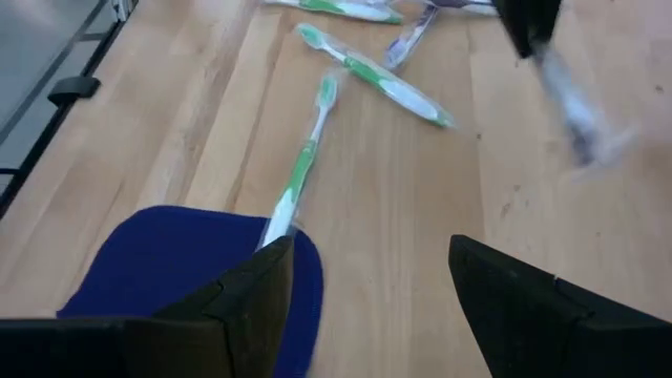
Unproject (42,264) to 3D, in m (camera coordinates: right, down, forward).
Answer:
(-0.242, 0.060, 0.276)

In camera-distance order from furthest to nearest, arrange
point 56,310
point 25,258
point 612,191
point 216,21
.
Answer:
point 216,21
point 25,258
point 56,310
point 612,191

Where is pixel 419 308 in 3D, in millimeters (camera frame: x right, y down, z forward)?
(51, 73, 211)

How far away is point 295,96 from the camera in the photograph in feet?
1.044

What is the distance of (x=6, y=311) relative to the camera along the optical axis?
0.260 meters

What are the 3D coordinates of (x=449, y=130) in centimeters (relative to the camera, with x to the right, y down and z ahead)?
(8.9, -4.8, 27.0)

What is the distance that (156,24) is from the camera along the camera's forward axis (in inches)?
16.60

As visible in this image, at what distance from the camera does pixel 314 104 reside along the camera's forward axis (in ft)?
1.015

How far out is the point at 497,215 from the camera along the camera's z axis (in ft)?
0.756

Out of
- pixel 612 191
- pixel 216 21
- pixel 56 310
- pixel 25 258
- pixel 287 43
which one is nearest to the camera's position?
pixel 612 191

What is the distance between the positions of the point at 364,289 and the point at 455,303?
0.186ft

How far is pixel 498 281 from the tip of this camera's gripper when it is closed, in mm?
41

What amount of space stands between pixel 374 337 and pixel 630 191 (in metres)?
0.194

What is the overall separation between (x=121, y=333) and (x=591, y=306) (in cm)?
7.4

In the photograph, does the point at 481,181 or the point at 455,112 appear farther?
the point at 455,112

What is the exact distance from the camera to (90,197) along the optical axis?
0.991ft

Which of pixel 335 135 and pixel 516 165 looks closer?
pixel 516 165

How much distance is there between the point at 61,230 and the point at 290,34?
0.286 metres

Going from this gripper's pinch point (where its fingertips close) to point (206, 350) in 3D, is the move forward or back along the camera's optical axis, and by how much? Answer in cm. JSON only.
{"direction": "back", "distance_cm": 5.9}

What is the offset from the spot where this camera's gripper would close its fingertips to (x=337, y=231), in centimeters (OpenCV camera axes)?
(-1.1, 1.1, 13.6)

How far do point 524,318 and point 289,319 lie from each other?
0.175 metres

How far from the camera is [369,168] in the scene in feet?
0.874

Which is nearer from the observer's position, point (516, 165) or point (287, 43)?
point (516, 165)

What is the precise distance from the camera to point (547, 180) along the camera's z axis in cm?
23.6

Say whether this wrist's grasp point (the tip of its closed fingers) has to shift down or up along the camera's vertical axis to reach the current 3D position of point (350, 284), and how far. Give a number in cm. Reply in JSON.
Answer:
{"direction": "down", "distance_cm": 4.3}

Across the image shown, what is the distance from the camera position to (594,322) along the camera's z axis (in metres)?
0.056

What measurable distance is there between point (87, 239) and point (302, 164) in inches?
7.52
